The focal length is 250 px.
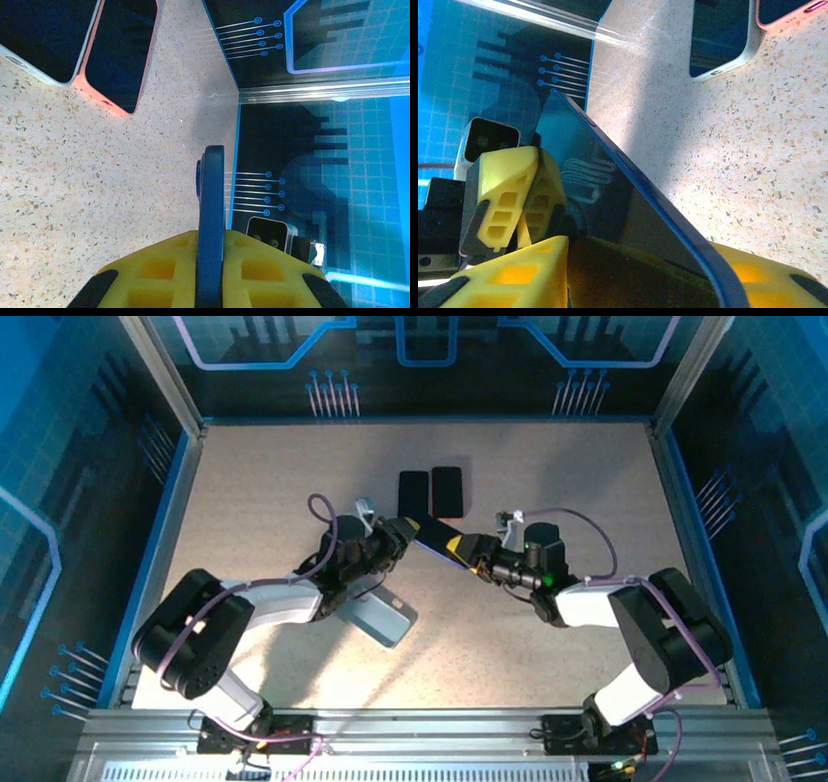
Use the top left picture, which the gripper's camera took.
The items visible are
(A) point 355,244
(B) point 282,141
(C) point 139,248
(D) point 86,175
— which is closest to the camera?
(D) point 86,175

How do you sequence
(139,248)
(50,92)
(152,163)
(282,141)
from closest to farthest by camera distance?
(50,92) < (139,248) < (152,163) < (282,141)

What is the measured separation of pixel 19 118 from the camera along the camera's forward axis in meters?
0.158

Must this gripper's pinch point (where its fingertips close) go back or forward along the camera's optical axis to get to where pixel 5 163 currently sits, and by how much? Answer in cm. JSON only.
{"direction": "forward", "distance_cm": 5.7}

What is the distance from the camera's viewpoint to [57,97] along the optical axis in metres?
0.183

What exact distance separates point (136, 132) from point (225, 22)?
41.1cm

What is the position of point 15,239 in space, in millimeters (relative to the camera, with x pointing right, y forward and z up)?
(-120, 156, -54)

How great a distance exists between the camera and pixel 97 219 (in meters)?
0.222

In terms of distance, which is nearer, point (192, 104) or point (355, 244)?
point (192, 104)

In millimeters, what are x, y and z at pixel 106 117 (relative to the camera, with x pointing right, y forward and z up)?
(-91, 231, 34)

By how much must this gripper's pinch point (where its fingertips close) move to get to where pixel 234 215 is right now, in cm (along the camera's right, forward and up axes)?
(8.6, 63.6, -14.5)

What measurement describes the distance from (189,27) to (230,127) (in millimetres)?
310

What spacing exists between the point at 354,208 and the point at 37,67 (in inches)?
28.20

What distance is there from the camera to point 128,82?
0.246m

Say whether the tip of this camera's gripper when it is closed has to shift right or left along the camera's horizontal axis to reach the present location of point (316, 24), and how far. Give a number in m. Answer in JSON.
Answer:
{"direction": "right", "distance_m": 0.243}

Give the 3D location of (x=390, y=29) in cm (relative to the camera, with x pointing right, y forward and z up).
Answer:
(40.0, 53.3, 26.8)

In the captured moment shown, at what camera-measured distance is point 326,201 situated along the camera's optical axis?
0.666 m

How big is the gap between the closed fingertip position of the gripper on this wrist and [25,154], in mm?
141

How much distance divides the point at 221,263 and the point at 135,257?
2.4 centimetres

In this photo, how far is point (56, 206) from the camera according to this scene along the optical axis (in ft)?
0.601

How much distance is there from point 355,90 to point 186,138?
57.7 cm

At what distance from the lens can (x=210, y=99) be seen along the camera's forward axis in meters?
0.516

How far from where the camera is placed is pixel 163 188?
332 mm

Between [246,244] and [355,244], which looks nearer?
[246,244]

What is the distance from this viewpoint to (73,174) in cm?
19.7

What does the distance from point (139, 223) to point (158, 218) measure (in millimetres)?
41

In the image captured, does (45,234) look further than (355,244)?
No
